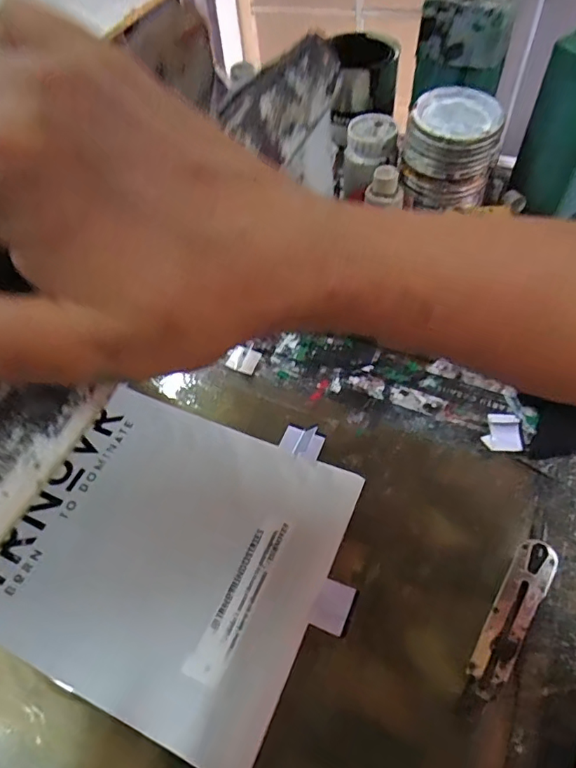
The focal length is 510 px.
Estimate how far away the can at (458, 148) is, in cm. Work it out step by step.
Edges: (451, 86), (451, 209)
Actual size across the line of sight: about 14.7 cm
Size in the image = 209 - 86 = 123 px
Depth = focal length * actual size / size in the image = 510 * 14.7 / 123 = 61.0 cm
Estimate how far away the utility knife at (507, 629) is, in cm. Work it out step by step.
Edges: (545, 542), (476, 695)
Actual size across the line of sight: about 13.2 cm
Size in the image = sqrt((545 - 476)^2 + (695 - 542)^2) = 168 px
Depth = focal length * actual size / size in the image = 510 * 13.2 / 168 = 40.1 cm
